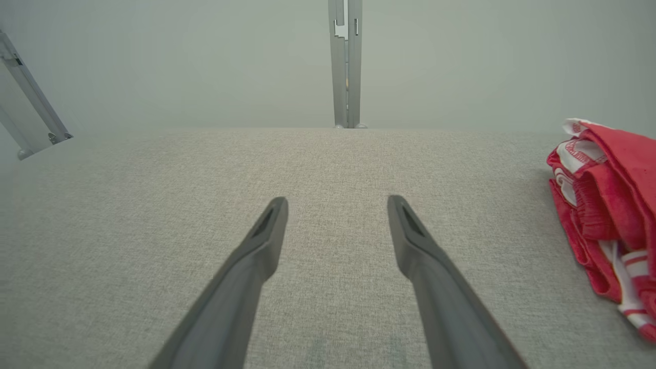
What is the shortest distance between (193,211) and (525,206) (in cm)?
33.2

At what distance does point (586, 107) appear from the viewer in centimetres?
63.6

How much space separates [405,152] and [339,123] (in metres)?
0.438

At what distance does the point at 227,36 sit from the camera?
0.640m

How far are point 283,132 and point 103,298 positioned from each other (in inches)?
12.23

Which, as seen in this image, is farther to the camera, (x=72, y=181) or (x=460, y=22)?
(x=460, y=22)

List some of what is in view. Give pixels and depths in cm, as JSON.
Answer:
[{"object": "garment", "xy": [610, 214], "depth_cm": 16.8}]

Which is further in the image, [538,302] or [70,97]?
[70,97]

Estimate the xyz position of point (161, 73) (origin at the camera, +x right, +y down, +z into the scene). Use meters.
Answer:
(-0.479, -0.319, 0.714)

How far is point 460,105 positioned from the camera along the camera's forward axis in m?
0.678

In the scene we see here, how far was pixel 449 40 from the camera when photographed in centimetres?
59.3

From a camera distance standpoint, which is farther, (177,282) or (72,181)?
(72,181)

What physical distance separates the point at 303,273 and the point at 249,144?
24.9 cm

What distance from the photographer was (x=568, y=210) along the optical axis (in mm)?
228

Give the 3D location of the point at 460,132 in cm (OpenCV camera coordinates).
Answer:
(21.1, -8.1, 39.9)

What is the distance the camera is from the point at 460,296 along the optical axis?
63mm

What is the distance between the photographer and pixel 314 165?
319mm

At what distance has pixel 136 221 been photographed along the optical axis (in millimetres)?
256
